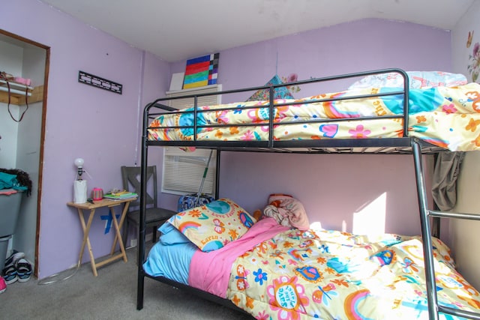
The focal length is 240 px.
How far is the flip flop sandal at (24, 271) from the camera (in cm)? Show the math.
Edges: (23, 257), (23, 282)
Real size ≈ 22.5 cm
Size in the image = 282 - 257 = 25 px
Depth = focal length · real size / size in the image = 240 · 22.5 / 25 = 216.0 cm
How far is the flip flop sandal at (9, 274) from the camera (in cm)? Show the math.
Edges: (10, 265), (10, 284)
Real size ≈ 16.9 cm
Size in the image = 284 - 265 = 19 px
Depth = focal length · real size / size in the image = 240 · 16.9 / 19 = 213.5 cm
